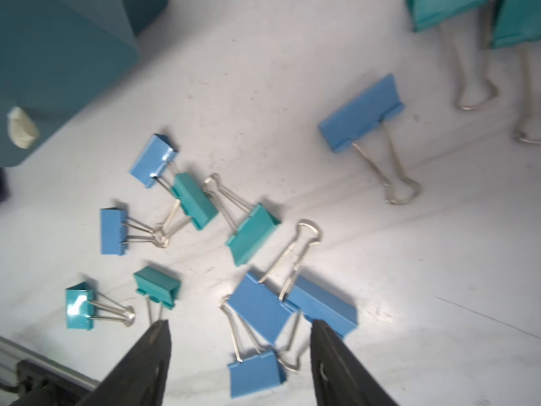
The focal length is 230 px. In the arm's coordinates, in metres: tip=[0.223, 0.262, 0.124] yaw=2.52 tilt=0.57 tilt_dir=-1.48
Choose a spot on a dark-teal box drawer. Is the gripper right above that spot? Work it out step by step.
Dark-teal box drawer: pixel (11, 87)
Where the gripper would land: (291, 261)
Offset right in the image ≈ -0.145 m
Offset up in the image ≈ 0.113 m
Image right, in the arm's axes = (cos(yaw), sin(yaw)) = (cos(2.52), sin(2.52)) = (-0.813, 0.582)
Image up, in the arm's axes = (-sin(yaw), cos(yaw)) = (-0.582, -0.813)
Move = offset right * image right + offset up * image up = -0.145 * (-0.813, 0.582) + 0.113 * (-0.582, -0.813) = (0.052, -0.176) m
Goal = tip + move = (0.223, 0.262) + (0.052, -0.176) = (0.275, 0.086) m
Length of the move = sqrt(0.052^2 + (-0.176)^2) = 0.184 m
Lined up (within 0.02 m)? 0.184 >= 0.02, so no
